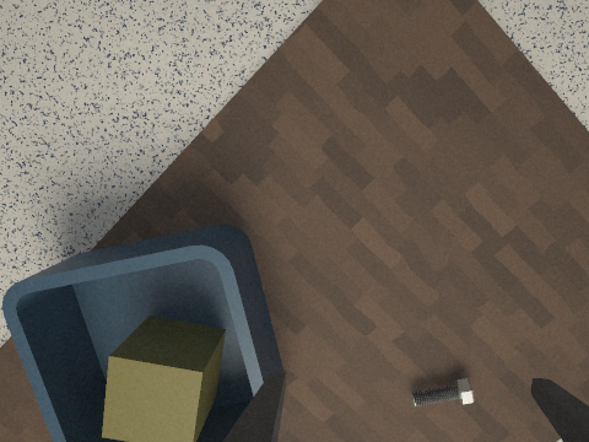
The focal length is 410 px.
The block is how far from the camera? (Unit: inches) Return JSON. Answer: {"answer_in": 7.3}
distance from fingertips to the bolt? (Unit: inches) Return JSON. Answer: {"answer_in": 5.3}
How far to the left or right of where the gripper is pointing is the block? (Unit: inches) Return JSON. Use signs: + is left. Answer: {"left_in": 3.7}
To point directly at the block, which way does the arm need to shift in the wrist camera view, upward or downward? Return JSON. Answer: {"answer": "down"}
